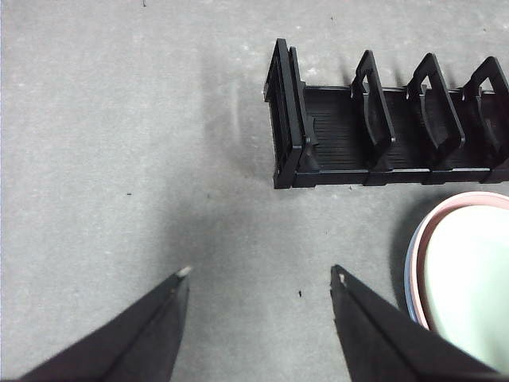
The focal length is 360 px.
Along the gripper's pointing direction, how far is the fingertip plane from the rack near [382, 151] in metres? 0.220m
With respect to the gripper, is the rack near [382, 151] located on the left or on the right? Right
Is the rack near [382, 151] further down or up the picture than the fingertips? Up
